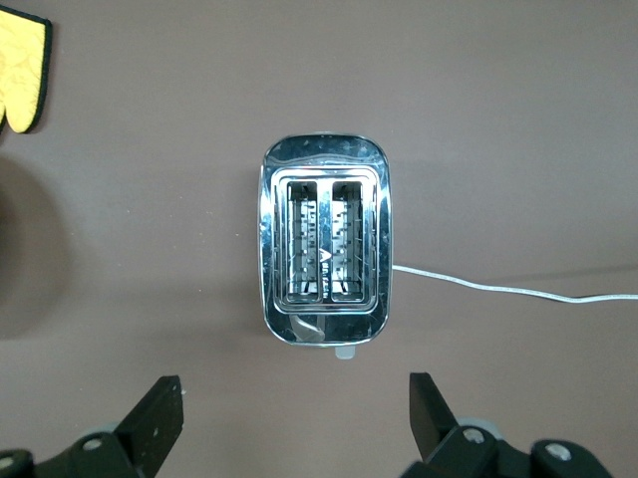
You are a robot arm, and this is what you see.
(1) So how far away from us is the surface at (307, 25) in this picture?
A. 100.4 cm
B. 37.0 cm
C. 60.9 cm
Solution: C
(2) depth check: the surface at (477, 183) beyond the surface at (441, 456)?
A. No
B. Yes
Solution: B
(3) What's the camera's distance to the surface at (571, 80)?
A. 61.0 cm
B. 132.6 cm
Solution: A
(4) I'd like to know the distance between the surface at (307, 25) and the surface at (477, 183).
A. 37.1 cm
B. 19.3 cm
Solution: A
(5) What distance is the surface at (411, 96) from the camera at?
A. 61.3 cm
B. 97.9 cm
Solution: A
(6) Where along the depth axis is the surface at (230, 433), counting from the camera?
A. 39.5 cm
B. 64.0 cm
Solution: B
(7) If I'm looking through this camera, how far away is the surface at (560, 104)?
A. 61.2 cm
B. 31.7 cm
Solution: A
